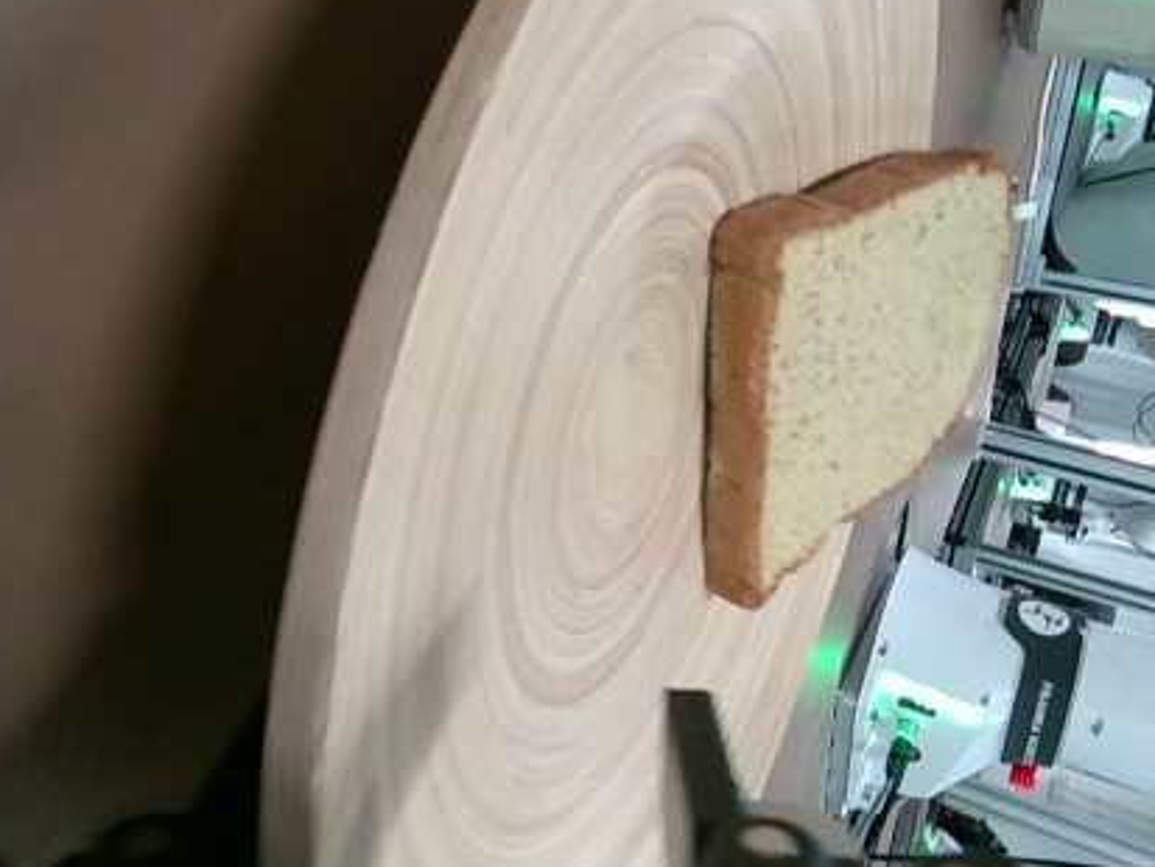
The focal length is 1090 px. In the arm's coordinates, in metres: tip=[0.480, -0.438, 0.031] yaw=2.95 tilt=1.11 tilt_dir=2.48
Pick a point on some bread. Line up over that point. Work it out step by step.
Bread: at (859, 286)
Going straight down, the gripper lands at: (443, 722)
Gap right in the picture: about 0.172 m
Gap up in the picture: about 0.003 m
Picture right, in the arm's axes = (cos(yaw), sin(yaw)) = (cos(2.95), sin(2.95)) = (-0.982, 0.190)
Picture up, in the arm's axes = (-sin(yaw), cos(yaw)) = (-0.190, -0.982)
Move = gap right * picture right + gap up * picture up = 0.172 * (-0.982, 0.190) + 0.003 * (-0.190, -0.982) = (-0.169, 0.030) m
Target = tip + move = (0.480, -0.438) + (-0.169, 0.030) = (0.311, -0.408) m
Length of the move = sqrt((-0.169)^2 + 0.030^2) = 0.172 m
Lined up before the move (within 0.02 m)? 0.172 >= 0.02, so no
